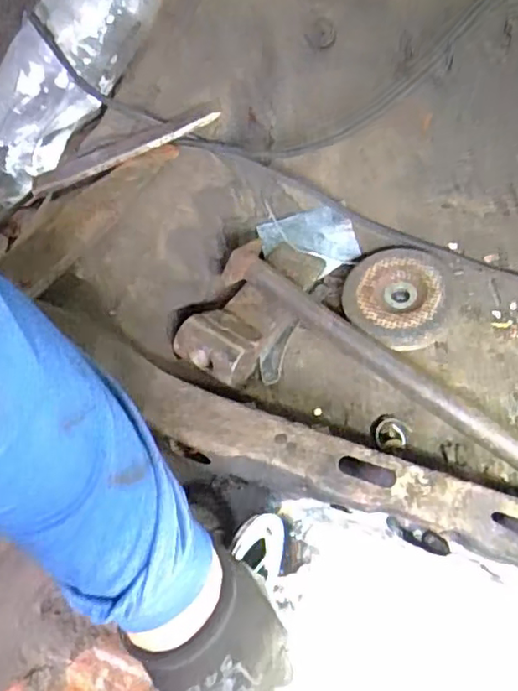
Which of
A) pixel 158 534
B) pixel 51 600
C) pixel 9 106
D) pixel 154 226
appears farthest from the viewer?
pixel 9 106

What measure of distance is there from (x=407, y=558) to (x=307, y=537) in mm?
79

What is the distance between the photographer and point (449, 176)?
0.580 meters

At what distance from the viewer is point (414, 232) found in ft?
1.915

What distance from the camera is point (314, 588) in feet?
1.710

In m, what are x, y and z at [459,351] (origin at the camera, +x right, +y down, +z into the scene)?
(0.168, 0.005, 0.536)

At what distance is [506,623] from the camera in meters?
0.482

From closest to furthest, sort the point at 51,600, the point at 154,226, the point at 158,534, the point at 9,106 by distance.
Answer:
the point at 158,534 < the point at 51,600 < the point at 154,226 < the point at 9,106

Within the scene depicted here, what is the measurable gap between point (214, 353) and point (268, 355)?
6.7cm

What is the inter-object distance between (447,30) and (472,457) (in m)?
0.370

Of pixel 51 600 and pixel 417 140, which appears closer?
pixel 51 600

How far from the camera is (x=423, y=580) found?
19.81 inches

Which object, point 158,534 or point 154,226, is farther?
point 154,226

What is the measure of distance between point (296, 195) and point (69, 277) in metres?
0.231

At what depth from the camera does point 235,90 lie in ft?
1.971

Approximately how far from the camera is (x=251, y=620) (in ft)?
1.373

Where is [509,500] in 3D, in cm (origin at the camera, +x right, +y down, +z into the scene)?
(17.0, 10.5, 43.8)

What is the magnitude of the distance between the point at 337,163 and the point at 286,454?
0.290 metres

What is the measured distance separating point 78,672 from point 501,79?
601mm

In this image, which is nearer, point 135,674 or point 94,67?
point 135,674

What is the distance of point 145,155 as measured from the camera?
1.771 feet

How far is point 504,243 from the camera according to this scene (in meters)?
0.569

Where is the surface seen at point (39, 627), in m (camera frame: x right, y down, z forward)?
(-0.160, 0.205, 0.467)
